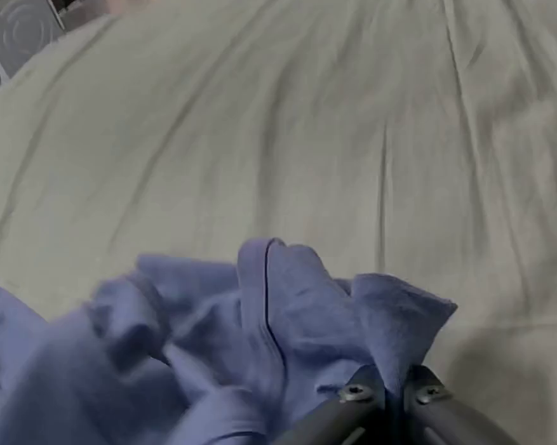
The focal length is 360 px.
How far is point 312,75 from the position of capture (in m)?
0.31

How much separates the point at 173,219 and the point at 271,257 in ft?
0.38

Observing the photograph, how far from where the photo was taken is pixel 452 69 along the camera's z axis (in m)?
0.26

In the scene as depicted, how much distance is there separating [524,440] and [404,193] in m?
0.15

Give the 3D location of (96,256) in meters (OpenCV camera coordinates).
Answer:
(-0.145, 0.026, 0.267)

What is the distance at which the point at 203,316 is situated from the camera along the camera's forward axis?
0.18 metres

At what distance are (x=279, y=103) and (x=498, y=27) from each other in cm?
24.3

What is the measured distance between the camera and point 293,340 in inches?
6.07

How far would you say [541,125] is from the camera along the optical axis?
0.20 m

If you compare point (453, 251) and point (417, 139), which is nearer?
point (453, 251)

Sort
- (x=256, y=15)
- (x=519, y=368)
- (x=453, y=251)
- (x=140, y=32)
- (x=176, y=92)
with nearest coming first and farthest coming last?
(x=519, y=368) < (x=453, y=251) < (x=176, y=92) < (x=256, y=15) < (x=140, y=32)

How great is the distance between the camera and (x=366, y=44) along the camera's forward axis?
12.78 inches

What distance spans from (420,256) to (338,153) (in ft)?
0.32

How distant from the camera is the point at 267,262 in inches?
6.73

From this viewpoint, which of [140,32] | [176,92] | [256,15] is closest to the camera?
[176,92]

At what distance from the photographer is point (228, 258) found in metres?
0.22

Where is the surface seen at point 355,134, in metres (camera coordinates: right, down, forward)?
(0.054, -0.063, 0.249)

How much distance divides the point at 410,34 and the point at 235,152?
0.702ft

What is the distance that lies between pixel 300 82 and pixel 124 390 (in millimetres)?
274

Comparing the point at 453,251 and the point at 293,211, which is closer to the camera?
the point at 453,251

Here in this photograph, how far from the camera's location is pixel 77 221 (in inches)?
11.94

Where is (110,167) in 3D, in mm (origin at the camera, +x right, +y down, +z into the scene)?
(-166, -51, 334)

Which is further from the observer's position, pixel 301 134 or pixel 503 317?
pixel 301 134
